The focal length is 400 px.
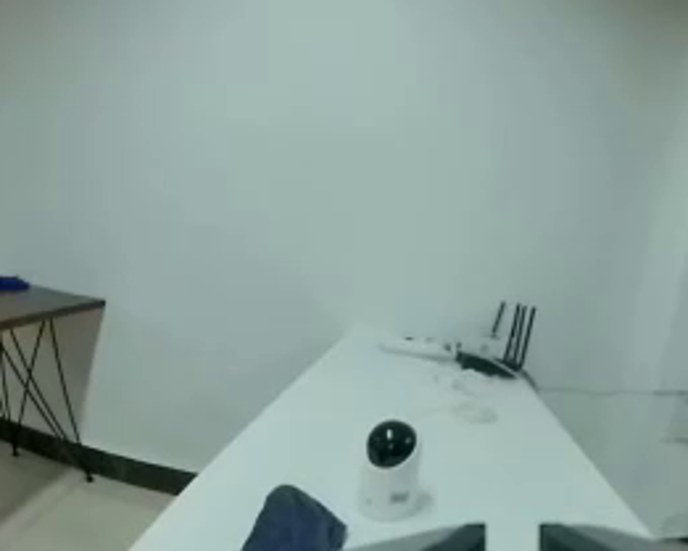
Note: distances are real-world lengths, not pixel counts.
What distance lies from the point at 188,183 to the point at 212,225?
0.552ft

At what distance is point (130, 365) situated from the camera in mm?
1477

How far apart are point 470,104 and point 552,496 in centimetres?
121.7

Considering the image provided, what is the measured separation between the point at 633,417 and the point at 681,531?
0.606 meters

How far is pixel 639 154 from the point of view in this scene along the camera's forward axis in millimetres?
1152

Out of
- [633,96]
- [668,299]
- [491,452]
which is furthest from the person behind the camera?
[633,96]

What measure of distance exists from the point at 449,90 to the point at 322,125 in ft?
1.404

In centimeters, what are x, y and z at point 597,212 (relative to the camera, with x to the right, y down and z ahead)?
(85.5, -25.1, 119.1)

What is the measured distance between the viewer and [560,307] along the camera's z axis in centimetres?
122.5

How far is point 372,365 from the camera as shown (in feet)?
3.421

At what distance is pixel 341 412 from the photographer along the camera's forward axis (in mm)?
720

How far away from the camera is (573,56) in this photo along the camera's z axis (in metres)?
1.184

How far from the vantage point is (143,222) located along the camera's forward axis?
4.728ft

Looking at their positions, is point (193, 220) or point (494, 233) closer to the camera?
point (494, 233)

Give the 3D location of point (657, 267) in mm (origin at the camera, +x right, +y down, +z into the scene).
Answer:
(1064, -61, 1087)

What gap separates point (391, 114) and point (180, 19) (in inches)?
33.74

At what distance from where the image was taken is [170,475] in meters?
1.469

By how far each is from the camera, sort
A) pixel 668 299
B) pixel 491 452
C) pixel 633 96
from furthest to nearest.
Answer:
1. pixel 633 96
2. pixel 668 299
3. pixel 491 452

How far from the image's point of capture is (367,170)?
1319 millimetres

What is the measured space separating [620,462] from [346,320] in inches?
43.30

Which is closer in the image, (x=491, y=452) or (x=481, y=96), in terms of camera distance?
(x=491, y=452)

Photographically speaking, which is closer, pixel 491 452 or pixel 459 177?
pixel 491 452

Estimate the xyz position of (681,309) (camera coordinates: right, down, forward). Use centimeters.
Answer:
(106.8, 8.3, 96.3)
